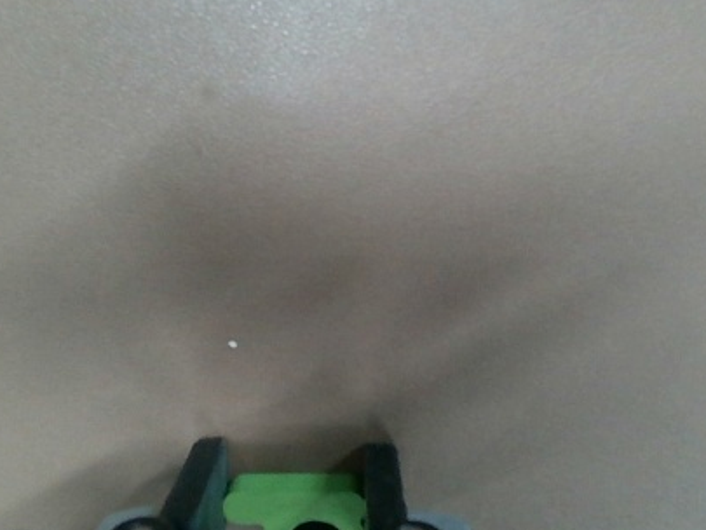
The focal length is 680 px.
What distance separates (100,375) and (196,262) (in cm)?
3.6

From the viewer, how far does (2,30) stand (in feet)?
0.453

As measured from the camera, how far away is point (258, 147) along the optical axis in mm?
143

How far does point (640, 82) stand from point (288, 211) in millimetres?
78

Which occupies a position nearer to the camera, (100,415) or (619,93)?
(619,93)

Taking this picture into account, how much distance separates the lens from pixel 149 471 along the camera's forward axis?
0.162 m

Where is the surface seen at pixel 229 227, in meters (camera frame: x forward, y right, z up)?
(0.147, -0.027, 0.008)

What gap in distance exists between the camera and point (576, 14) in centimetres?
13.5

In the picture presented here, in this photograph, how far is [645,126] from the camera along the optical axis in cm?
14.0

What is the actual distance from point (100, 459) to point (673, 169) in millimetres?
146

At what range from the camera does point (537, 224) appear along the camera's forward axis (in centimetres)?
14.6

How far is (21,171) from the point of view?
0.145 meters

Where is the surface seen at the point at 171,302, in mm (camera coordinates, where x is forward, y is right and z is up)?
(152, -41, -8)

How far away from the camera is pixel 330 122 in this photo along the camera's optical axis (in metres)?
0.141

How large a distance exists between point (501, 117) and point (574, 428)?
0.073 metres

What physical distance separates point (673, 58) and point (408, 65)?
54mm

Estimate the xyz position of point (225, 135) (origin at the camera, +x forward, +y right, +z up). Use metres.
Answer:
(0.143, -0.027, 0.028)

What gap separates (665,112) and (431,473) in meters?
0.095

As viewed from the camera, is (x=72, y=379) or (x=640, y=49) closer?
(x=640, y=49)

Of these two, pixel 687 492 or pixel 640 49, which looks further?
pixel 687 492

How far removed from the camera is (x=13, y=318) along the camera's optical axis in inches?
6.05
